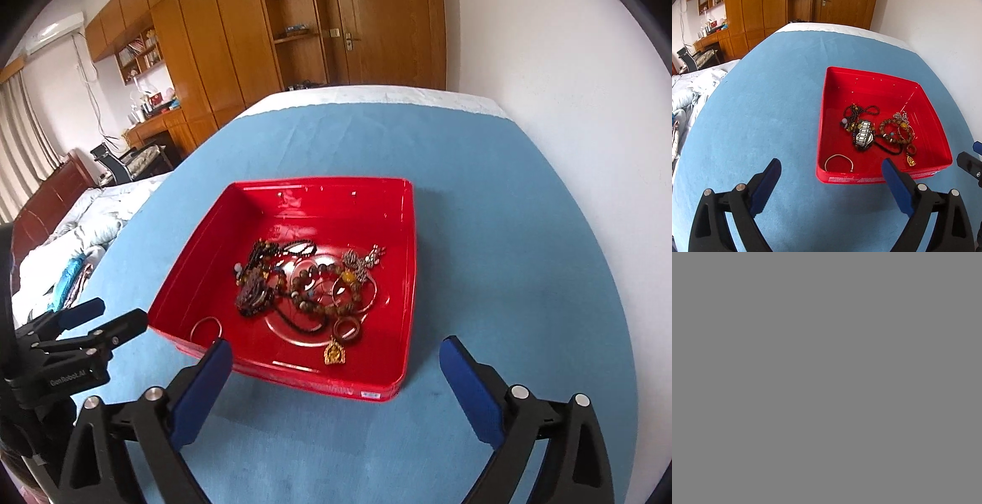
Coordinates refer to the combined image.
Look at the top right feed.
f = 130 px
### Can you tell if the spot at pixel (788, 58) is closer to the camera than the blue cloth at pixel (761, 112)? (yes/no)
No

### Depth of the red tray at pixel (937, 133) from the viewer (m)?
Looks like 0.213 metres.

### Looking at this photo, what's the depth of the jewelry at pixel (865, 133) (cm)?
24.1 centimetres, roughly.

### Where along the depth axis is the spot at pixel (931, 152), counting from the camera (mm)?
The camera is 232 millimetres from the spot at pixel (931, 152).

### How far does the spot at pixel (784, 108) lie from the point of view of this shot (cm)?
Roughly 28.6 centimetres from the viewpoint.

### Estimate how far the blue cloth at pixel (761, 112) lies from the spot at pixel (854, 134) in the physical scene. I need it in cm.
Straight line: 20.7 centimetres.

